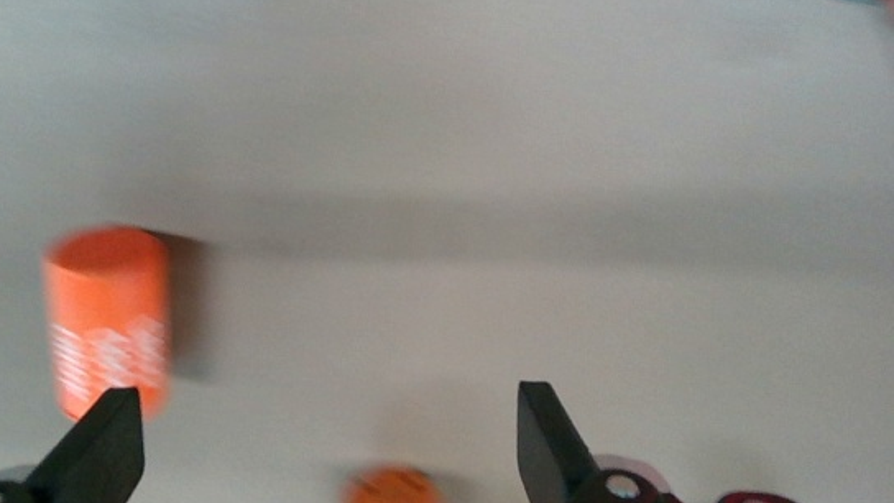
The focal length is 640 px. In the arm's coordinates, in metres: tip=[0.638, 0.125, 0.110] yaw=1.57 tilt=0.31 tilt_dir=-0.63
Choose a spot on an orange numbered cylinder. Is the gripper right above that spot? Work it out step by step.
Orange numbered cylinder: at (102, 273)
Going straight down, the gripper lands at: (398, 214)
Gap right in the image ~ -0.119 m
Gap up in the image ~ -0.018 m
Image right, in the arm's axes = (cos(yaw), sin(yaw)) = (cos(1.57), sin(1.57)) = (0.001, 1.000)
Image up, in the arm's axes = (-sin(yaw), cos(yaw)) = (-1.000, 0.001)
Move = gap right * image right + gap up * image up = -0.119 * (0.001, 1.000) + (-0.018) * (-1.000, 0.001) = (0.018, -0.119) m
New position = tip + move = (0.638, 0.125) + (0.018, -0.119) = (0.656, 0.006) m
Length of the move = sqrt(0.018**2 + (-0.119)**2) = 0.120 m
Lined up (within 0.02 m)? 0.120 >= 0.02, so no
